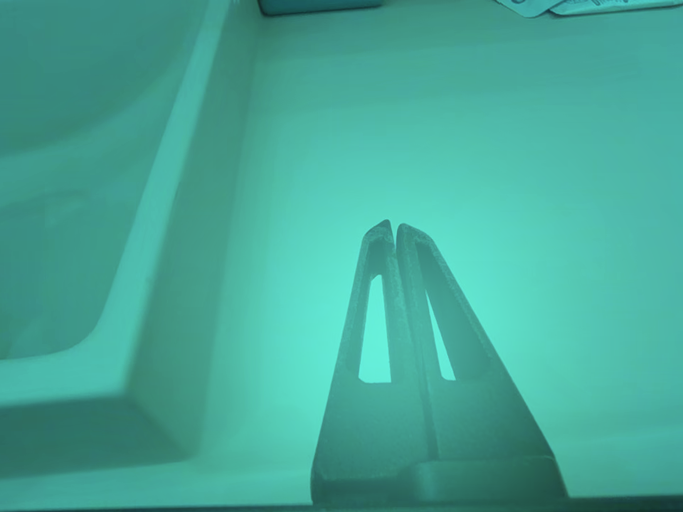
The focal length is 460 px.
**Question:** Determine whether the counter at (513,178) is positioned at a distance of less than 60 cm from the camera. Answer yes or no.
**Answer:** Yes

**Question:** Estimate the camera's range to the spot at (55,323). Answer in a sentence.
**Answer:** It's about 27.6 cm away.

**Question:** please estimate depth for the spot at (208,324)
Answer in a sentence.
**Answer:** It's roughly 22.0 cm from the lens.

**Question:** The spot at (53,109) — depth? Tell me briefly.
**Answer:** Looks like 40.1 cm.

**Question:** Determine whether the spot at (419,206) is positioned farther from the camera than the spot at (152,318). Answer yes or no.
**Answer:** Yes

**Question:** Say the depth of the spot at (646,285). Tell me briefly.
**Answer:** Around 21.5 cm.

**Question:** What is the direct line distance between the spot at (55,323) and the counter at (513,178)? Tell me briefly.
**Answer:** Estimated: 28.5 cm.

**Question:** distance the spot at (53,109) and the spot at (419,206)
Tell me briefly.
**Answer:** About 33.5 cm.

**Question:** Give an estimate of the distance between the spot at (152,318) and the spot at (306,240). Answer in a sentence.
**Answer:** It comes to 10.6 cm.

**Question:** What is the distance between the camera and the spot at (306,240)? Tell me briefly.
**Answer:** Around 25.8 cm.

